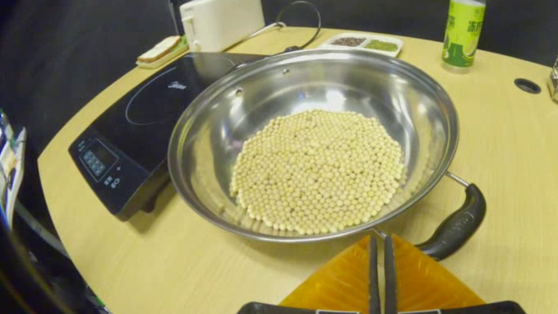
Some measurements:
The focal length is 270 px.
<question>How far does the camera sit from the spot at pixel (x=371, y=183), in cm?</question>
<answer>23.1 cm</answer>
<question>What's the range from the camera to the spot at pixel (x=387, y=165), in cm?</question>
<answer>23.9 cm</answer>
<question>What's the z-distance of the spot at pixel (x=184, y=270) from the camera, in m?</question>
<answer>0.225 m</answer>
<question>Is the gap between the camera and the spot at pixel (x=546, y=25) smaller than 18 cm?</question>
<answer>No</answer>
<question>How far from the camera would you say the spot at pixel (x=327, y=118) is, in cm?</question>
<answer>31.0 cm</answer>
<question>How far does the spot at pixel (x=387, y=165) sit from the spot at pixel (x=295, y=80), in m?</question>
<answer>0.174 m</answer>
